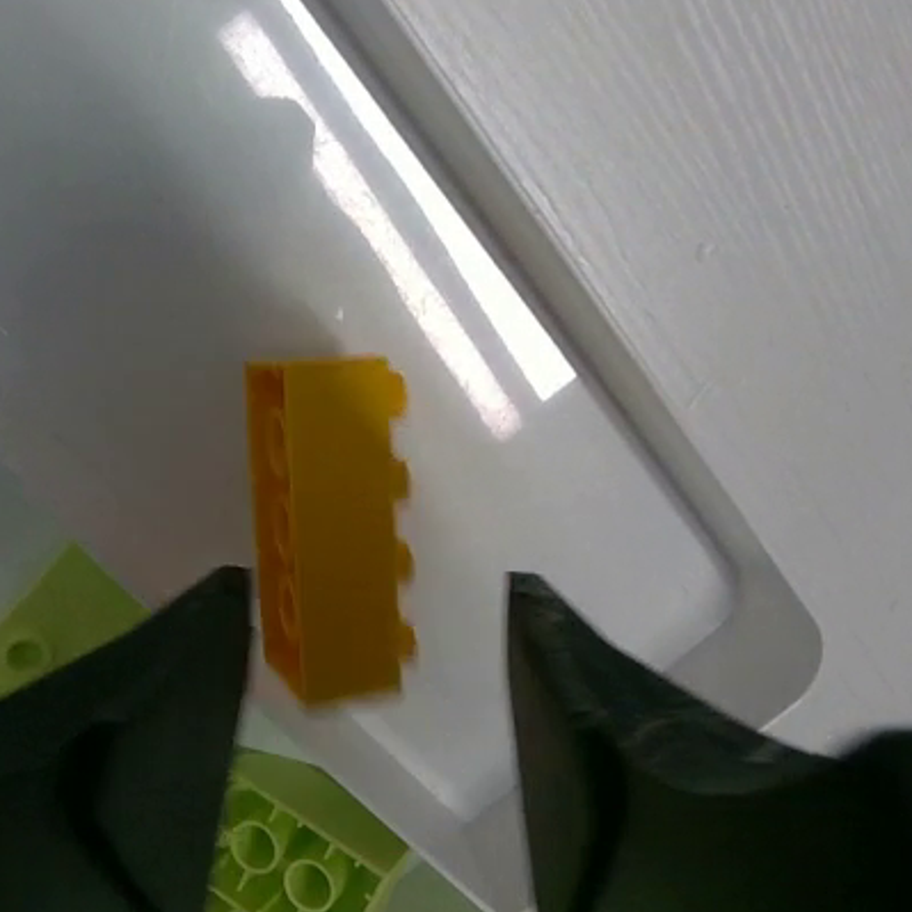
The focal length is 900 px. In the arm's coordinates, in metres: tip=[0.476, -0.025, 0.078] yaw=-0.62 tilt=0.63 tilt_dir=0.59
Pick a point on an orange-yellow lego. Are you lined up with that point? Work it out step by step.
Orange-yellow lego: at (330, 478)
Spot straight below the gripper: (364, 567)
Offset right in the picture ≈ -0.005 m
Offset up in the picture ≈ 0.016 m
Picture right, in the arm's axes = (cos(yaw), sin(yaw)) = (cos(-0.62), sin(-0.62)) = (0.814, -0.581)
Picture up, in the arm's axes = (-sin(yaw), cos(yaw)) = (0.581, 0.814)
Move = offset right × picture right + offset up × picture up = -0.005 × (0.814, -0.581) + 0.016 × (0.581, 0.814) = (0.005, 0.016) m
Goal = tip + move = (0.476, -0.025) + (0.005, 0.016) = (0.481, -0.009) m
Length of the move = √(0.005² + 0.016²) = 0.017 m
Lined up (within 0.02 m)? 0.017 < 0.02, so yes
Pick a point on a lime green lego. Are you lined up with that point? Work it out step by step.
Lime green lego: at (312, 867)
Spot straight below the gripper: (364, 567)
Offset right in the picture ≈ -0.009 m
Offset up in the picture ≈ -0.087 m
Picture right, in the arm's axes = (cos(yaw), sin(yaw)) = (cos(-0.62), sin(-0.62)) = (0.814, -0.581)
Picture up, in the arm's axes = (-sin(yaw), cos(yaw)) = (0.581, 0.814)
Move = offset right × picture right + offset up × picture up = -0.009 × (0.814, -0.581) + (-0.087) × (0.581, 0.814) = (-0.058, -0.066) m
Goal = tip + move = (0.476, -0.025) + (-0.058, -0.066) = (0.418, -0.091) m
Length of the move = √((-0.058)² + (-0.066)²) = 0.088 m
Lined up (within 0.02 m)? 0.088 ≥ 0.02, so no
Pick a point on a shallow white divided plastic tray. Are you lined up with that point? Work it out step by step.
Shallow white divided plastic tray: at (83, 172)
Spot straight below the gripper: (364, 567)
Offset right in the picture ≈ -0.045 m
Offset up in the picture ≈ 0.068 m
Picture right, in the arm's axes = (cos(yaw), sin(yaw)) = (cos(-0.62), sin(-0.62)) = (0.814, -0.581)
Picture up, in the arm's axes = (-sin(yaw), cos(yaw)) = (0.581, 0.814)
Move = offset right × picture right + offset up × picture up = -0.045 × (0.814, -0.581) + 0.068 × (0.581, 0.814) = (0.003, 0.081) m
Goal = tip + move = (0.476, -0.025) + (0.003, 0.081) = (0.479, 0.056) m
Length of the move = √(0.003² + 0.081²) = 0.081 m
Lined up (within 0.02 m)? 0.081 ≥ 0.02, so no
